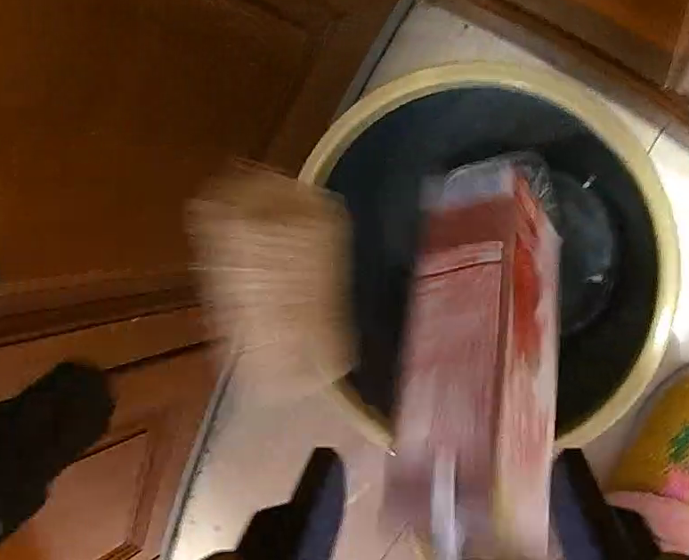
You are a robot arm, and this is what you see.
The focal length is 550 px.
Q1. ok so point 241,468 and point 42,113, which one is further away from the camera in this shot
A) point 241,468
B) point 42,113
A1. A

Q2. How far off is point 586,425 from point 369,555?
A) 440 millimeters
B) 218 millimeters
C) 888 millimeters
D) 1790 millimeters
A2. A

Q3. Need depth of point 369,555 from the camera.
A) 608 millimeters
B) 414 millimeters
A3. A

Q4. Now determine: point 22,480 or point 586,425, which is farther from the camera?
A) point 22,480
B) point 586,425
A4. B

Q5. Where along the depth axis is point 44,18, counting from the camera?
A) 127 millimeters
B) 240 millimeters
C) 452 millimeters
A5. B

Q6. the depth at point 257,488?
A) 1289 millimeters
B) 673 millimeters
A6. B

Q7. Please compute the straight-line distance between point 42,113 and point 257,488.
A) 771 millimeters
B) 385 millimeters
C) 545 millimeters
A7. C

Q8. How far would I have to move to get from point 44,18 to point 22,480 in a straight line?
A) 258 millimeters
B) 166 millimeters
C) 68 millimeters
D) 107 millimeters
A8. A

